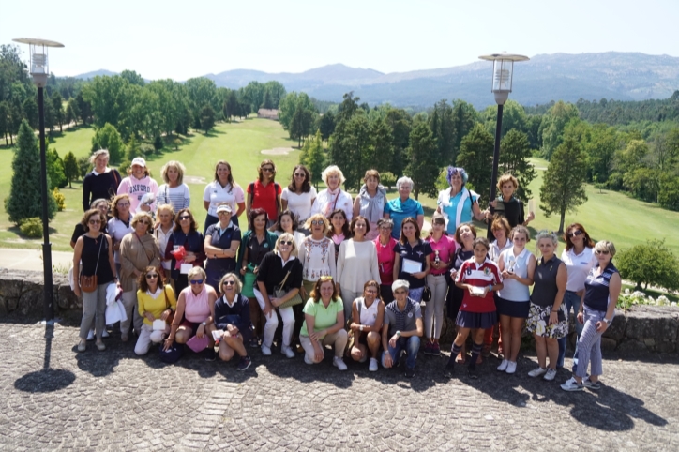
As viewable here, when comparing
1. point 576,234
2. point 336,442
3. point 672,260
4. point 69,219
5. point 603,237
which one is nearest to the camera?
point 336,442

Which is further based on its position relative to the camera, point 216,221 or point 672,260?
point 672,260

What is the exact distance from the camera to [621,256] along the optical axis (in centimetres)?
3366

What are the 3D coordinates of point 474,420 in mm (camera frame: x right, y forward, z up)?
(1478, 6121, -2138)

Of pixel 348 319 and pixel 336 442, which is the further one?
pixel 348 319

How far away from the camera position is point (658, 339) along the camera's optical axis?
8.10 metres

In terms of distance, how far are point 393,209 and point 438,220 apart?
37.3 inches

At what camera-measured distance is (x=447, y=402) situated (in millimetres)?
6504

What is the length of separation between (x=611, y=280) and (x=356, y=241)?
317 cm

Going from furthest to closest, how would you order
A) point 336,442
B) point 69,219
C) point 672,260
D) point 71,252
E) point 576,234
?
point 69,219 > point 672,260 > point 71,252 > point 576,234 > point 336,442

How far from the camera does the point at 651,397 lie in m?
6.81

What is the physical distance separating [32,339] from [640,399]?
8206mm

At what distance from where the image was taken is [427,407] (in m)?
6.38

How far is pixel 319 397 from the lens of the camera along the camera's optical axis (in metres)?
6.54

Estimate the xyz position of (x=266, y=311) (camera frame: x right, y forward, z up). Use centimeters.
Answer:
(-99, 758, -117)

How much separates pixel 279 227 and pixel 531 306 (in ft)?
11.8

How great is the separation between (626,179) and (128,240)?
8033cm

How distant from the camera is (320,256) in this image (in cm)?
766

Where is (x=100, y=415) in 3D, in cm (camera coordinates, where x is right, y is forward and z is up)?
(-259, 604, -206)

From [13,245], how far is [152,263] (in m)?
26.3

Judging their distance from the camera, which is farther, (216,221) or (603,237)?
(603,237)

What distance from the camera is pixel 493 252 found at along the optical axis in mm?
7566

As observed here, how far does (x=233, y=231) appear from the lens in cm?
786
